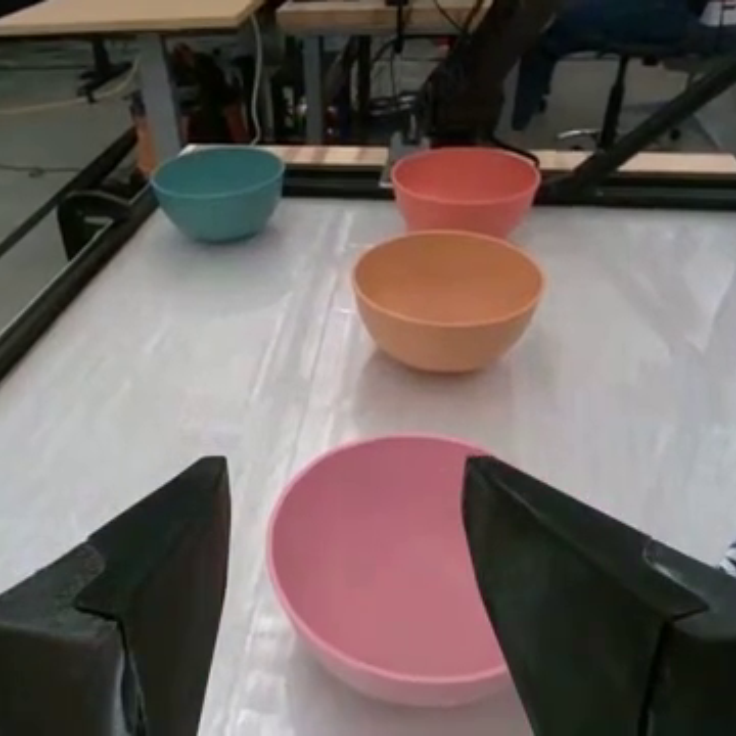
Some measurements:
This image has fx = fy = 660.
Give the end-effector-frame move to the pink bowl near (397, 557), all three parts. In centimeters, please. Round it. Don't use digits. Five centimetres to the right, sixteen centimetres down, twenty-one centimetres forward
